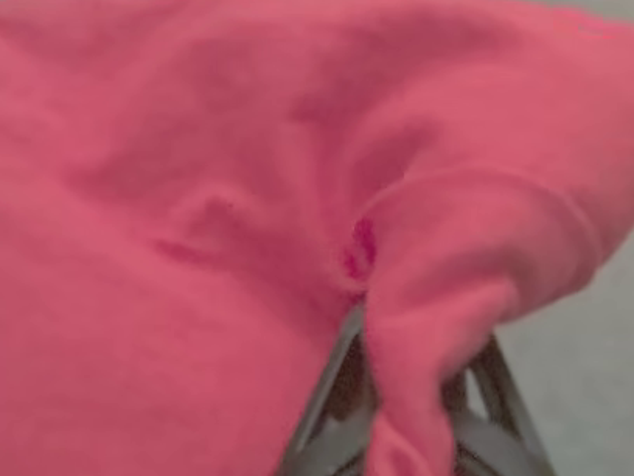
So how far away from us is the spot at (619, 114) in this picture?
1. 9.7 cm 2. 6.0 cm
1
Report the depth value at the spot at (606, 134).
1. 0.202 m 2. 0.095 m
2
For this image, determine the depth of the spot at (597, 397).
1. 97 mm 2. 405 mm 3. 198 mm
3
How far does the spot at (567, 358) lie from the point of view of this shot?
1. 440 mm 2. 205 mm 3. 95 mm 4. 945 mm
2
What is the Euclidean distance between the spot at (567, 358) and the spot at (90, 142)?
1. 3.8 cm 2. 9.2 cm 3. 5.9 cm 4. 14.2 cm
4
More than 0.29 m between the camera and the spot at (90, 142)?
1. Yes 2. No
2
